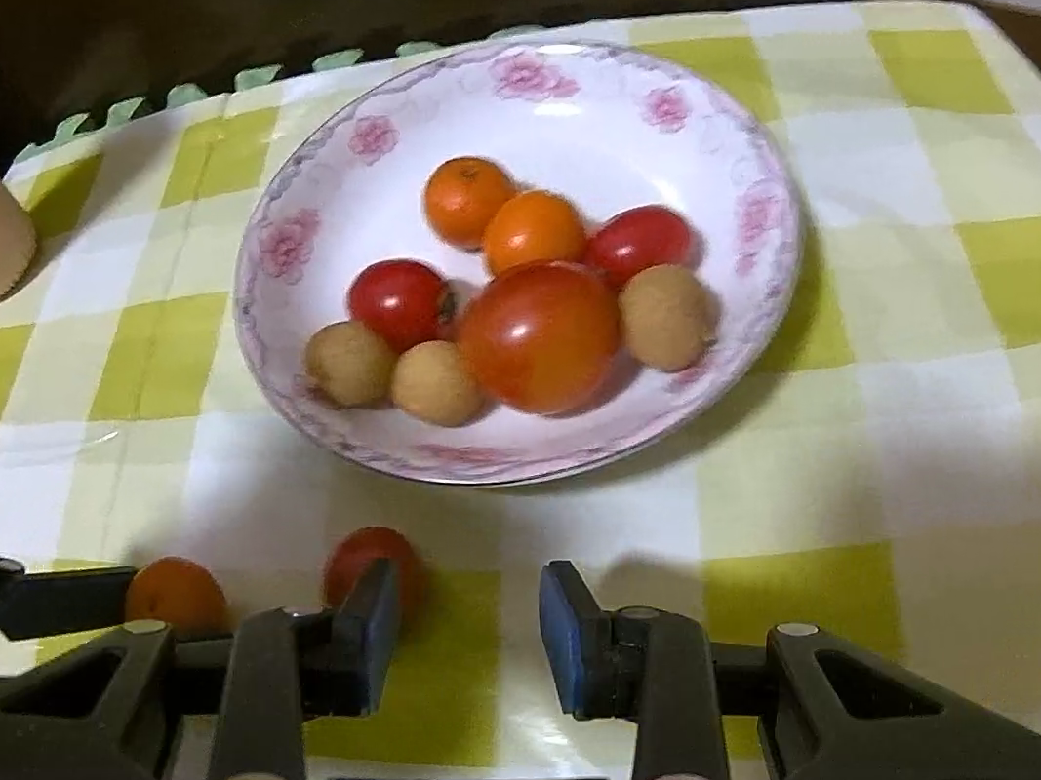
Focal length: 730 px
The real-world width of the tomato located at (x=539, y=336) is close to 4.0 cm.
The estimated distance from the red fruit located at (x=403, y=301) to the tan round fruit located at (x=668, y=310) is 7.7 cm.
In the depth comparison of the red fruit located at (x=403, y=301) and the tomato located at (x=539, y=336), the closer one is the tomato.
